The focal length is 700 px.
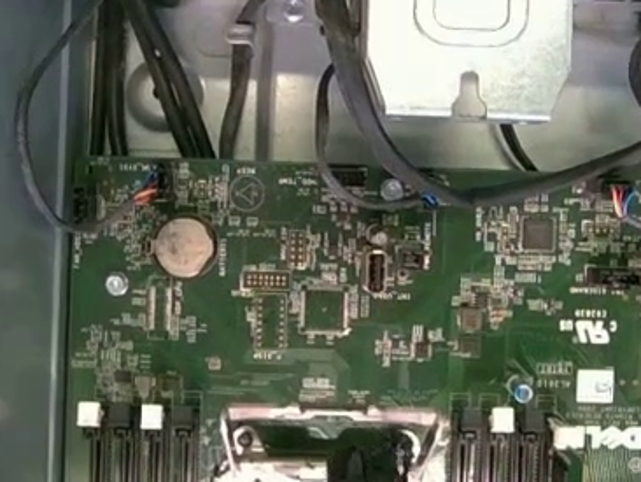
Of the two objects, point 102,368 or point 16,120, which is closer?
point 16,120

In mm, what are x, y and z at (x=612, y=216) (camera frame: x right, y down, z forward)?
(104, -9, 246)

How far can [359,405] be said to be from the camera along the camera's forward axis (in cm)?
24.9

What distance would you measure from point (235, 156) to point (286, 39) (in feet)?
0.156

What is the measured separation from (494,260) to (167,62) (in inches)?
5.38

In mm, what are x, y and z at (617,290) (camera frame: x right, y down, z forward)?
(106, 17, 248)

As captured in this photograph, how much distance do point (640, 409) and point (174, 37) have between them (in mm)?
217

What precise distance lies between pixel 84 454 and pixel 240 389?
58mm

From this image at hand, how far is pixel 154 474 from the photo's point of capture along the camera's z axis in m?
0.246

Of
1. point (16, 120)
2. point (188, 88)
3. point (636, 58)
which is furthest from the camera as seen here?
point (188, 88)

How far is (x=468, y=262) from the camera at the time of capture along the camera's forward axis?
9.69 inches

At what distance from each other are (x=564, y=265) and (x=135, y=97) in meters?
0.168

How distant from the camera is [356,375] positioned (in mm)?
248

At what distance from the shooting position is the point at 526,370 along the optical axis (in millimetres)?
249

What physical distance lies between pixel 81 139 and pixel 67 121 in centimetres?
1.2

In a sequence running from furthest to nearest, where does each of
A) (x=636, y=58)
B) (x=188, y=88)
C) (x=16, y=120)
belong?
(x=188, y=88), (x=636, y=58), (x=16, y=120)

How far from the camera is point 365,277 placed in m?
0.246

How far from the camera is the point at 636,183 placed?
0.804ft

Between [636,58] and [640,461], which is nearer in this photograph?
[636,58]

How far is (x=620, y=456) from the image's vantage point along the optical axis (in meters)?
0.252

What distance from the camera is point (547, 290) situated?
0.247 metres

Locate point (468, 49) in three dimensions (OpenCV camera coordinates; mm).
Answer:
(34, -45, 159)
